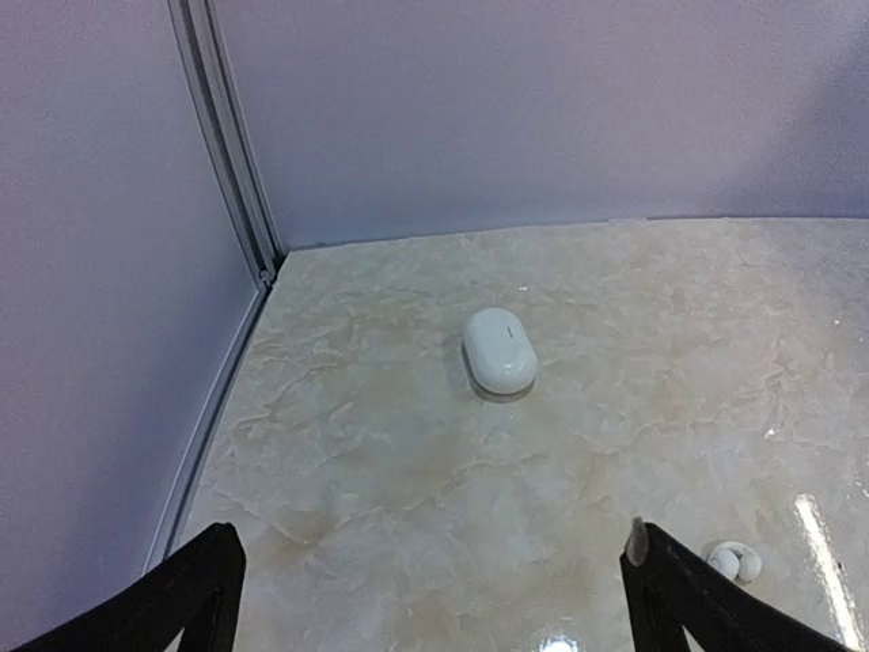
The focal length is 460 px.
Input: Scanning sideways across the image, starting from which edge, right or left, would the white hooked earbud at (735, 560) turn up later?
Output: left
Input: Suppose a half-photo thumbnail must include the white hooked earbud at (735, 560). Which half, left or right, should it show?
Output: right
